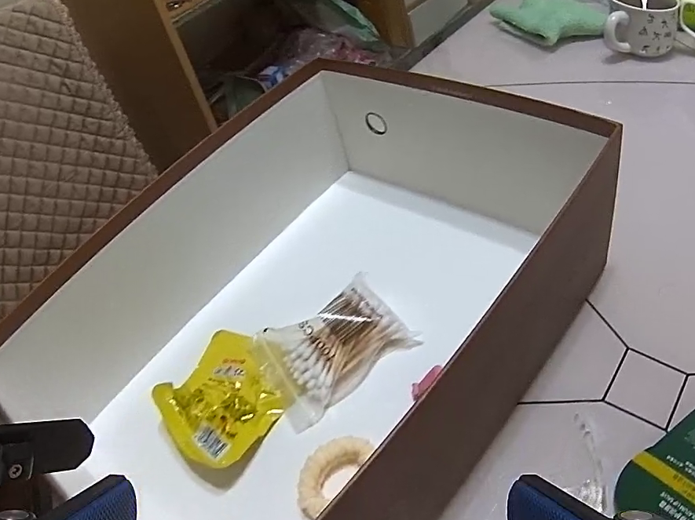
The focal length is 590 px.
Q1. In a left-to-right scan of the image, is the green cloth seen at <543, 20> met after or before the midpoint?
A1. after

Q2. Sliding the yellow snack packet seen at <224, 406> straight sideways out of the frame, which way is the shorter trip, left or right?
A2. left

